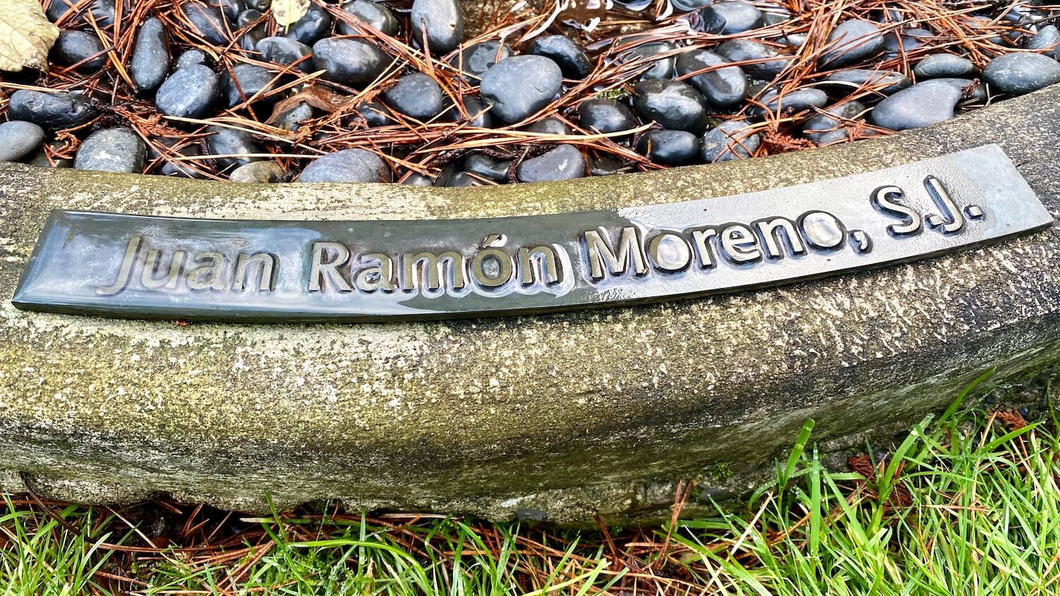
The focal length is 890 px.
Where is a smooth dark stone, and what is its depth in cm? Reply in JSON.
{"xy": [918, 106], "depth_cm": 48.8}
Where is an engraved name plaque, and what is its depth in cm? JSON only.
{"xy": [523, 249], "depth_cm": 37.8}
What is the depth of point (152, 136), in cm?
48.6
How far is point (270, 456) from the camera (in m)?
0.366
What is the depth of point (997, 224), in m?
0.392
